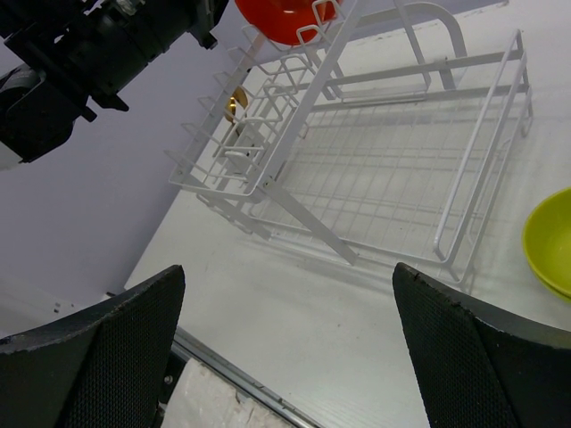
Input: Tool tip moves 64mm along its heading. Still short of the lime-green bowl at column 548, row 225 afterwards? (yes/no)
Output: yes
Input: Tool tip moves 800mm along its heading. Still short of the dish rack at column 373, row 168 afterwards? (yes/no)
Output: no
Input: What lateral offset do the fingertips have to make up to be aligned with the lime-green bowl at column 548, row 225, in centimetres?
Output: right 24.1
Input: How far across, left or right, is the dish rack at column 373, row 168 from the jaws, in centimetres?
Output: right 12.9
